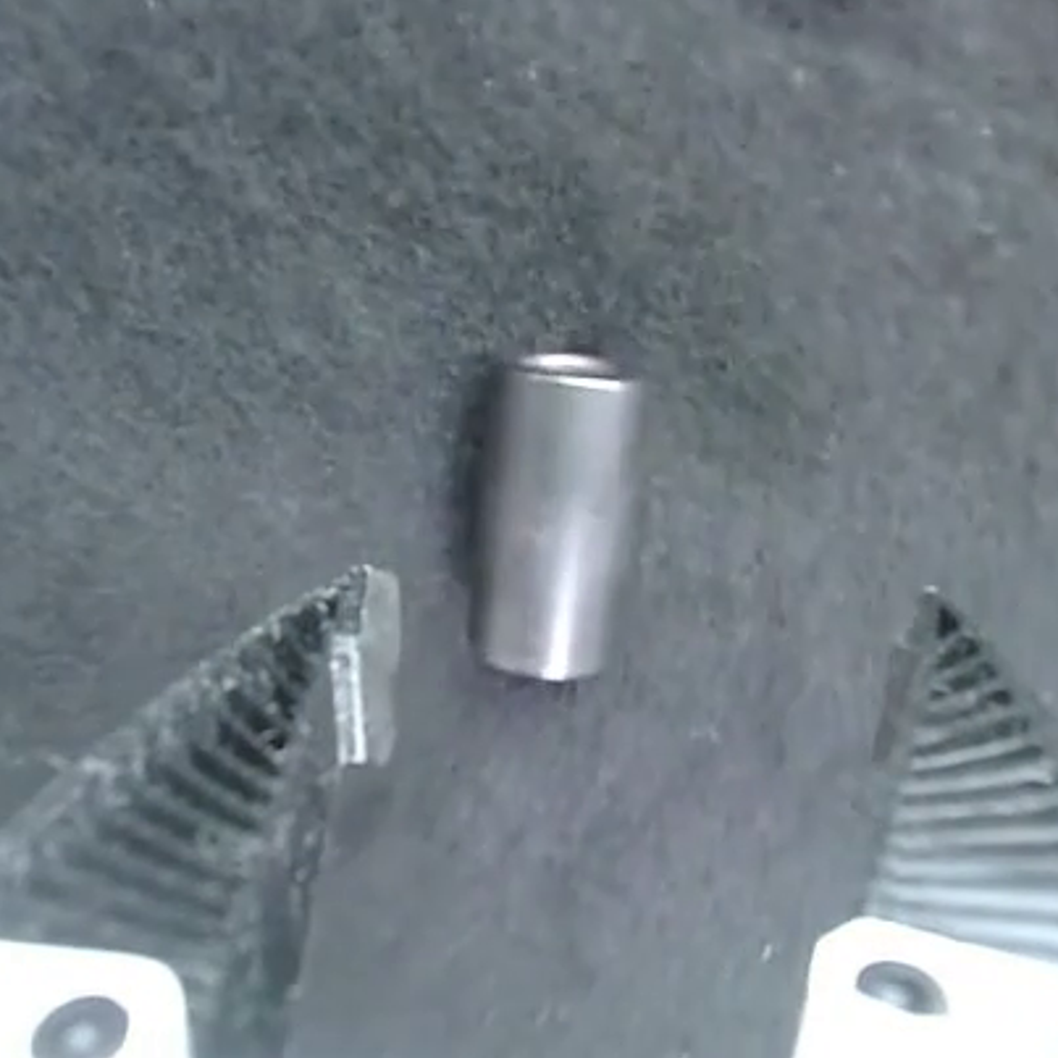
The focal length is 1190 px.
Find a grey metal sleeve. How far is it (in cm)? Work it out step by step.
Pixel: (557, 513)
Opposite edges: (534, 679), (572, 356)
Apparent size = √((572 − 534)² + (679 − 356)²) = 325 px
Actual size ≈ 4.2 cm
Depth = focal length × actual size ÷ apparent size = 1190 × 4.2 ÷ 325 = 15.4 cm
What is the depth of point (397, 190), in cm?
14.0
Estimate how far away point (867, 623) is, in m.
0.149
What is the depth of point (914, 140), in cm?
13.8
